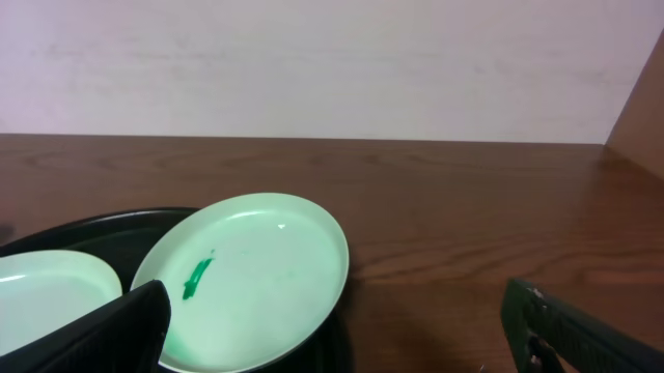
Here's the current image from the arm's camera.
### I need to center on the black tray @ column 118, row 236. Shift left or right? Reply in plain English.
In this image, the black tray @ column 118, row 236 sits on the gripper's left.

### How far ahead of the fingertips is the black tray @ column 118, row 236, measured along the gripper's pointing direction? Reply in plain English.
In the pointing direction, the distance still to close between the jaws and the black tray @ column 118, row 236 is 22.5 centimetres.

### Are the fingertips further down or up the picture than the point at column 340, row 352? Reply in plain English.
In the picture, the fingertips appear further up.

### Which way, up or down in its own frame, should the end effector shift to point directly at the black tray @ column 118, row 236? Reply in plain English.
In the tool frame, the vertical direction toward the black tray @ column 118, row 236 is down.

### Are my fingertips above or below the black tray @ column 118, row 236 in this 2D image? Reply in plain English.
The fingertips appear below the black tray @ column 118, row 236 in the 2D image.

